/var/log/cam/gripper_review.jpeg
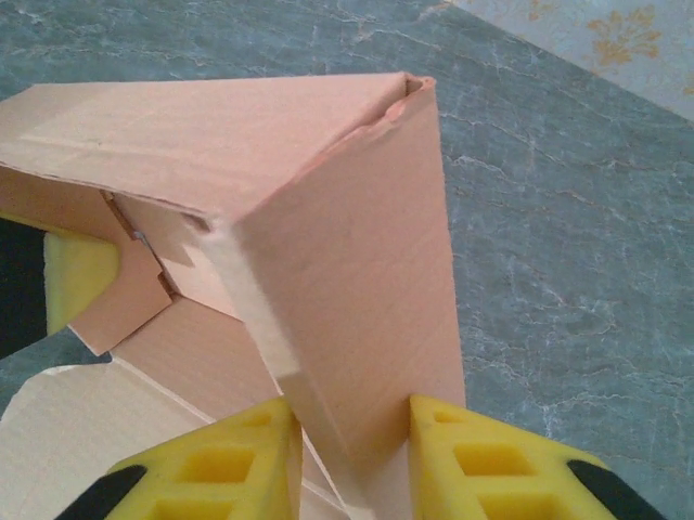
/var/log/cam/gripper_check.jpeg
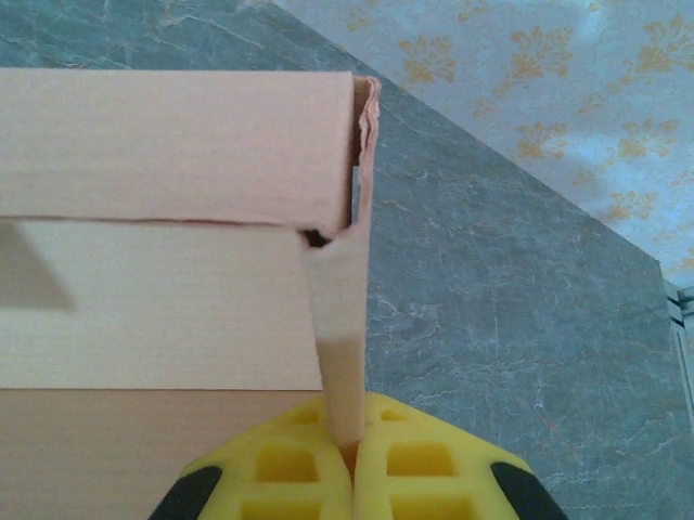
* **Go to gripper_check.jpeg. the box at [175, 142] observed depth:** 6cm
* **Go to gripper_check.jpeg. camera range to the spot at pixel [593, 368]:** 39cm
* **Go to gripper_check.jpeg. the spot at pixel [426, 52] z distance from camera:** 37cm
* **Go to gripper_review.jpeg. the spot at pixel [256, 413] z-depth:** 8cm
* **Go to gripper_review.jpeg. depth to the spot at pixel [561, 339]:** 28cm
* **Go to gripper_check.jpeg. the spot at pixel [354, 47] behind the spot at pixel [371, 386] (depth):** 11cm
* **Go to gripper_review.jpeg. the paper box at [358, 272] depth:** 7cm
